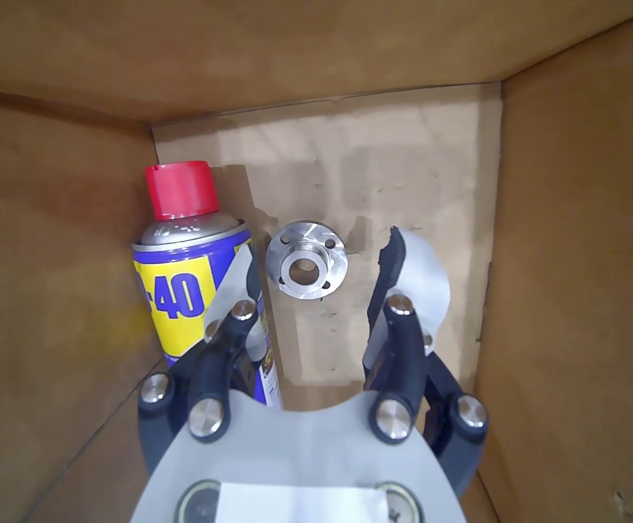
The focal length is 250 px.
1. How far into the scene is the round silver metal flange near (x=305, y=266), counting from the camera? Round it. Reply in plain English.
Along the camera's viewing axis, the round silver metal flange near (x=305, y=266) is 6 inches out.
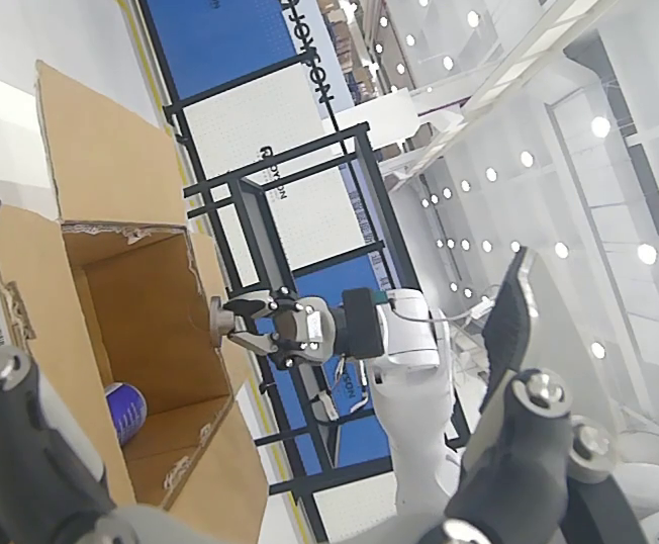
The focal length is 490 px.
2. How far into the scene is the box near (x=133, y=298), counting from the camera? Round it. Reply in plain English.
Along the camera's viewing axis, the box near (x=133, y=298) is 24 inches out.
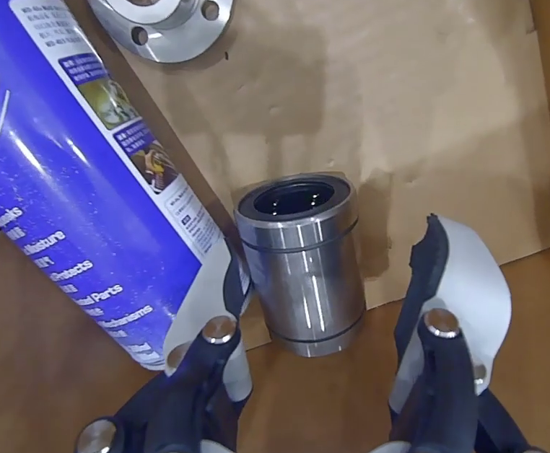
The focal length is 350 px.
3. How far into the scene is the upright steel bearing sleeve near (x=305, y=278), counting from the camera? Round it. Reply in plain English.
Along the camera's viewing axis, the upright steel bearing sleeve near (x=305, y=278) is 5 inches out.
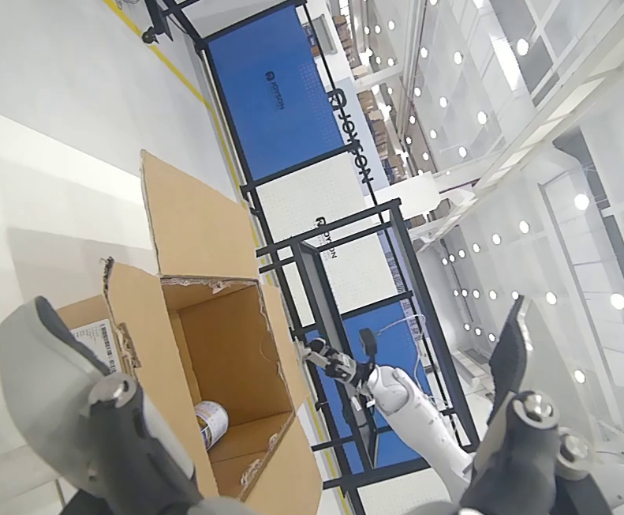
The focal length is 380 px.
4. How far into the scene is the can near (x=212, y=422), counting from the camera? Round it. Reply in plain English.
Along the camera's viewing axis, the can near (x=212, y=422) is 21 inches out.
